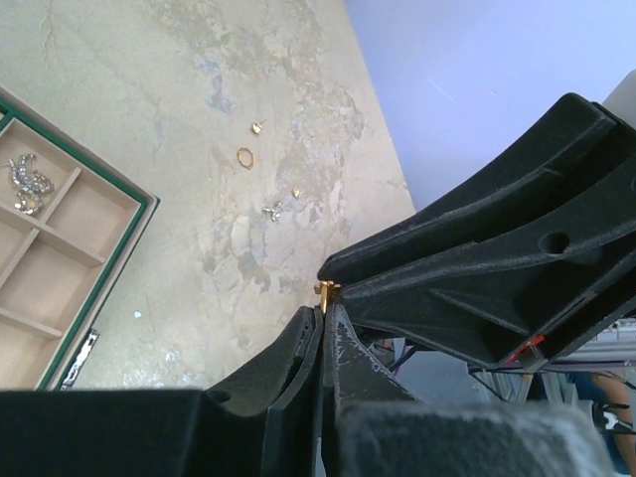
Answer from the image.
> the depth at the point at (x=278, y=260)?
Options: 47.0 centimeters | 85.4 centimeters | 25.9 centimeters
47.0 centimeters
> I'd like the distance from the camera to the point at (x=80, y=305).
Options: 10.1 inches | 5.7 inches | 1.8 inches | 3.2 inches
10.1 inches
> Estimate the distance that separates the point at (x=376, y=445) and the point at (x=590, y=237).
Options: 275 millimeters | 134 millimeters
134 millimeters
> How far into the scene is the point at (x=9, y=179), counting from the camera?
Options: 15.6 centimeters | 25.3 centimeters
25.3 centimeters
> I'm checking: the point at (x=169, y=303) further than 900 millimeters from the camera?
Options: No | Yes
No
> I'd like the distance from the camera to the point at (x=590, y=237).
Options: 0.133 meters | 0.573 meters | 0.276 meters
0.133 meters
